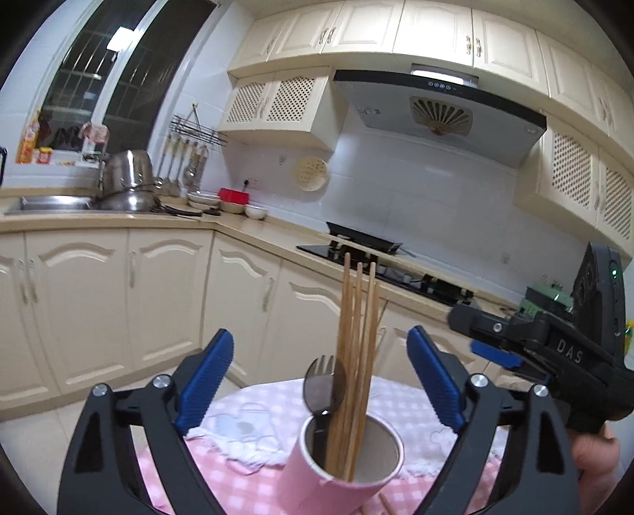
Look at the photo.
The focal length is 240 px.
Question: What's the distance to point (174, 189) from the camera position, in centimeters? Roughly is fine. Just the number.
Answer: 127

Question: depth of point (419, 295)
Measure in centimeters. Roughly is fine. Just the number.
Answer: 74

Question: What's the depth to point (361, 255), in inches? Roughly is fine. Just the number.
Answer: 37

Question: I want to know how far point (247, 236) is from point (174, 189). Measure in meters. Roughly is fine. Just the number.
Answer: 0.76

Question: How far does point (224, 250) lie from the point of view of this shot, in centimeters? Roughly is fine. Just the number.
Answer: 102

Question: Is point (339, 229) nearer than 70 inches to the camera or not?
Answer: yep

